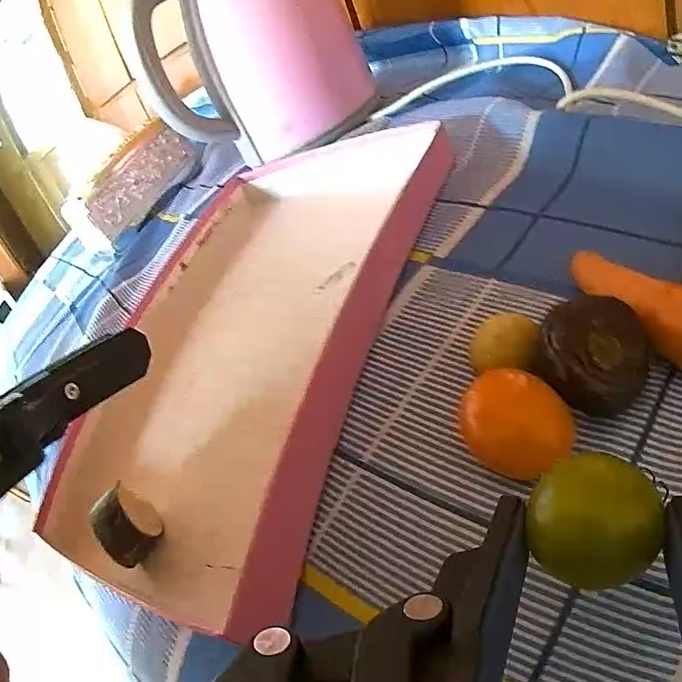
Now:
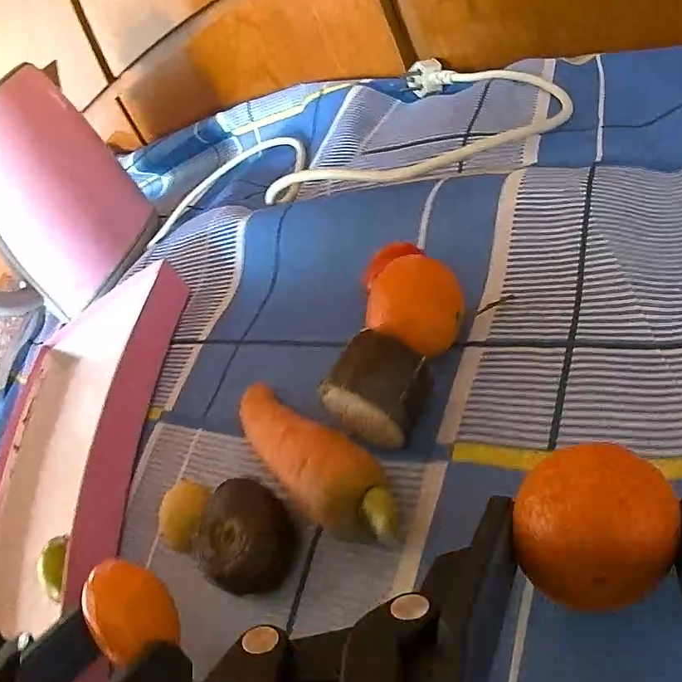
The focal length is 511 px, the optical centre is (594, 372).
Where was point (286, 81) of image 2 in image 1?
[542, 10]
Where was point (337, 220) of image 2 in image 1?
[648, 141]
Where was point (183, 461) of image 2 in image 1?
[472, 303]
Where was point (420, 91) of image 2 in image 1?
[680, 58]
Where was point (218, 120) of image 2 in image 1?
[461, 25]
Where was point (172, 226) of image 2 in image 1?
[405, 107]
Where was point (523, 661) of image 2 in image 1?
out of view
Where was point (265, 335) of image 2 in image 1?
[570, 216]
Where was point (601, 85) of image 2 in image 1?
out of view
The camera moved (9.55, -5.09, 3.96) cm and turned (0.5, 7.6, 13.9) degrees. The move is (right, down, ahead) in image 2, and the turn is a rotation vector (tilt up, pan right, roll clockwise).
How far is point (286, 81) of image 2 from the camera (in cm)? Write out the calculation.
Match in image 1: (542, 10)
Lens distortion: too large to triangulate
Estimated depth ≈ 34.4 cm
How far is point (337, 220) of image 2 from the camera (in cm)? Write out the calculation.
Match in image 1: (648, 141)
Lens distortion: too large to triangulate
Estimated depth ≈ 23.1 cm
